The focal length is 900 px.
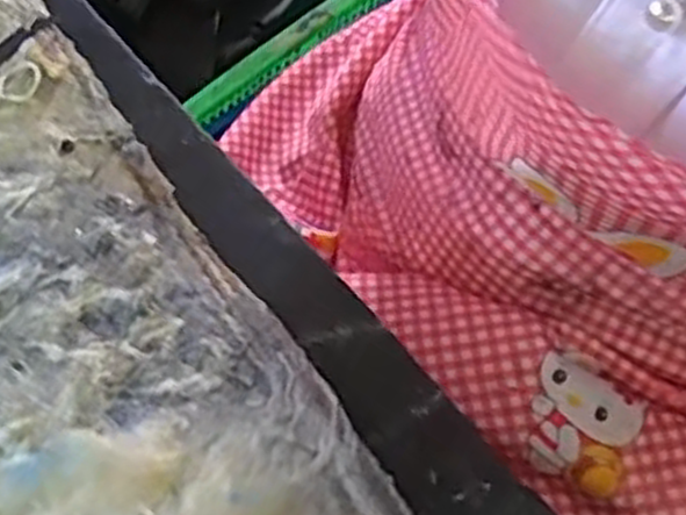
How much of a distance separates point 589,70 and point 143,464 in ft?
0.55

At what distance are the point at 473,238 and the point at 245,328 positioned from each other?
129 millimetres

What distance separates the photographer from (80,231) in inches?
12.17

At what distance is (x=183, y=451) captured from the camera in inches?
10.67

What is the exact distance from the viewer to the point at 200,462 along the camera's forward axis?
0.27 metres

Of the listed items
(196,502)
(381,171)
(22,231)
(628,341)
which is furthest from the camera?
(381,171)

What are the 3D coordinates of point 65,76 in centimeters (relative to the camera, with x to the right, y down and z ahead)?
(-10.9, -7.1, 34.1)

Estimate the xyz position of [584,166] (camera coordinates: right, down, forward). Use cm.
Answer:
(6.4, -2.5, 24.9)

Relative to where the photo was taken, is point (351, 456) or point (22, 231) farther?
point (22, 231)

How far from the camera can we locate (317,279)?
310mm

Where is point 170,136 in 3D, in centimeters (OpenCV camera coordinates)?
(-6.7, -4.6, 33.8)

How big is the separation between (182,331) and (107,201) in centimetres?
5.9

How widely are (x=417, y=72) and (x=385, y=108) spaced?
1.09 inches

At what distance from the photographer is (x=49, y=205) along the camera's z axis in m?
0.31

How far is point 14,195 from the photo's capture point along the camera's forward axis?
31.4 centimetres

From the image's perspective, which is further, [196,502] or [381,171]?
[381,171]

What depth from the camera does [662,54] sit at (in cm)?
22.7

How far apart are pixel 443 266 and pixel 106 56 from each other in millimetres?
172

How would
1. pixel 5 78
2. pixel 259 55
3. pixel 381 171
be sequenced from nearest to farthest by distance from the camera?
pixel 5 78, pixel 381 171, pixel 259 55

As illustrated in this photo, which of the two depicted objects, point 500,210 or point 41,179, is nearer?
point 41,179

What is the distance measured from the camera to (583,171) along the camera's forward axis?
0.827 ft

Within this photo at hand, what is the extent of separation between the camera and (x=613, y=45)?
0.23m

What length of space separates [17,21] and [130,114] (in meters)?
0.07
